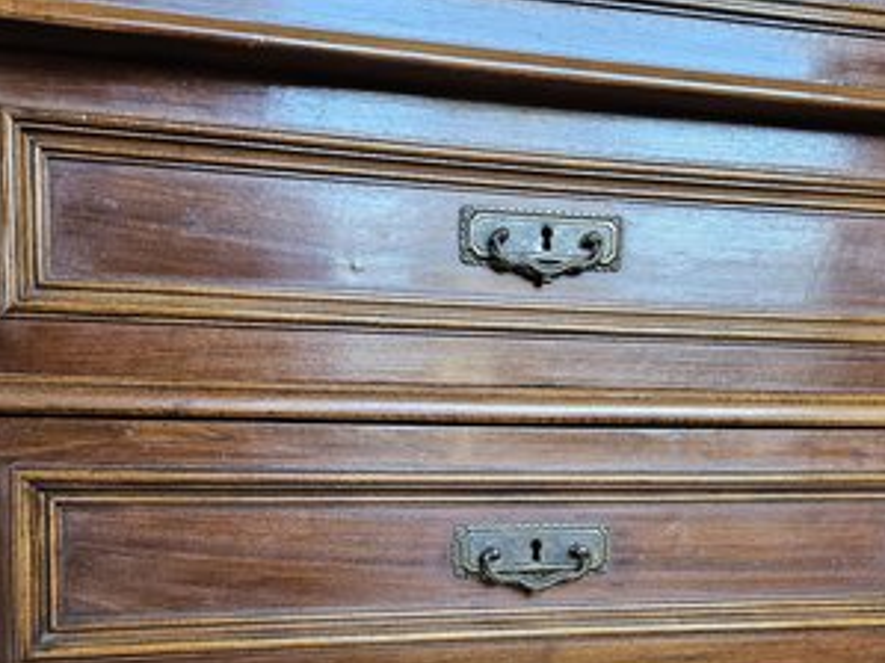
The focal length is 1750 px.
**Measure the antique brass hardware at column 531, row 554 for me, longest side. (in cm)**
Approx. 12.2 cm.

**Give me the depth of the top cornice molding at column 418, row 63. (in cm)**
Approx. 127.6 cm.

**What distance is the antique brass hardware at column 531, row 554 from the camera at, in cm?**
Approx. 139.2 cm.

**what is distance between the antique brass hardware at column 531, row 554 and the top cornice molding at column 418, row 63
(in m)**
Approx. 0.386 m.

